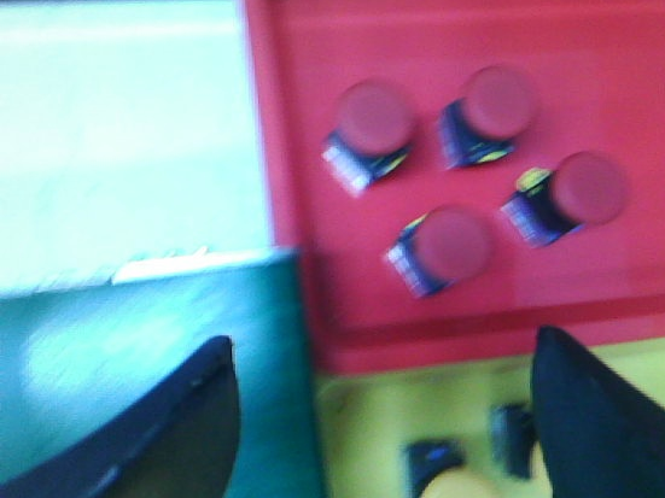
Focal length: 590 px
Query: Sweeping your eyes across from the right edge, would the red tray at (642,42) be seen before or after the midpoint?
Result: before
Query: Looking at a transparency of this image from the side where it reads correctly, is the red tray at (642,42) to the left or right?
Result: right
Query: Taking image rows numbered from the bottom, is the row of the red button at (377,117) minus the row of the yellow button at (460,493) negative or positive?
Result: positive
